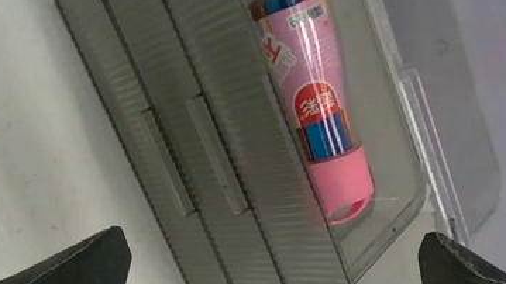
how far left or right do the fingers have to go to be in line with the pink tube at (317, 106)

Right: 17 millimeters

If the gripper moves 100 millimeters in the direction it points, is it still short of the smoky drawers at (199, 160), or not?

Yes

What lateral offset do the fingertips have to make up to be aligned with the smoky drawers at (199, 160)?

Left: 52 millimeters

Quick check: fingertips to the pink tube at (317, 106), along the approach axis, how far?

Approx. 136 millimeters

